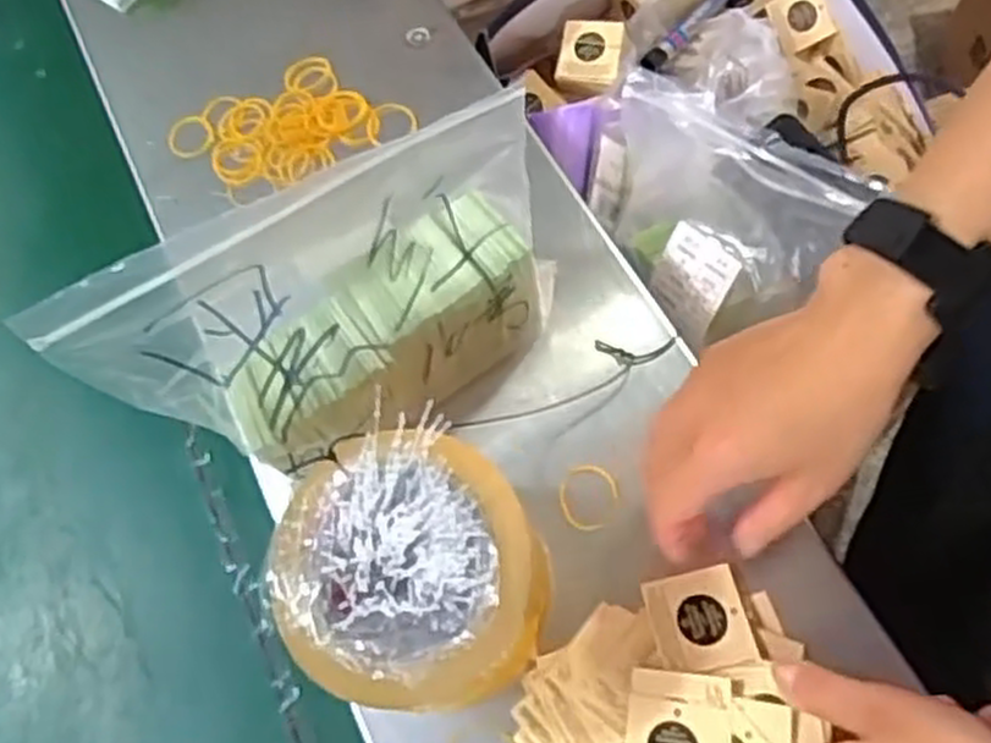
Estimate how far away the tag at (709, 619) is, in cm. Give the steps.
Endpoints: (688, 572), (716, 672)
True size ≈ 4.9 cm
Size in pixels = √((716 − 688)² + (672 − 572)²) = 104 px
Focal length ≈ 940 px
Depth = focal length × true size ÷ size in pixels = 940 × 4.9 ÷ 104 = 44.3 cm
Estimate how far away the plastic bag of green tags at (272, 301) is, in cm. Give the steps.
Endpoints: (7, 326), (524, 98)
True size ≈ 27.2 cm
Size in pixels = √((524 − 7)² + (326 − 98)²) = 565 px
Depth = focal length × true size ÷ size in pixels = 940 × 27.2 ÷ 565 = 45.3 cm
